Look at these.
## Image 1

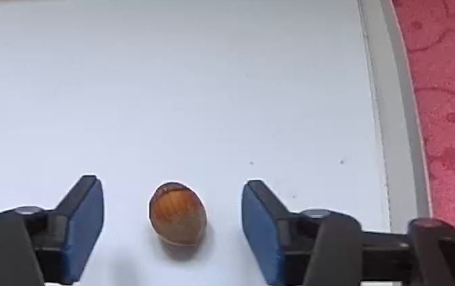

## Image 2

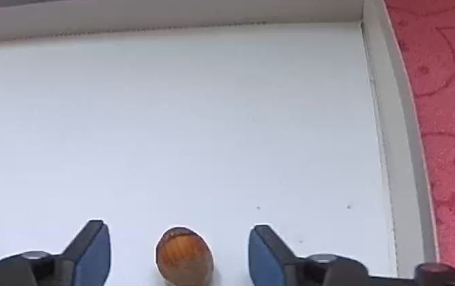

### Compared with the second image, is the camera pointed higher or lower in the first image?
lower

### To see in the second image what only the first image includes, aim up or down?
down

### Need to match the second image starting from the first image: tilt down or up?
up

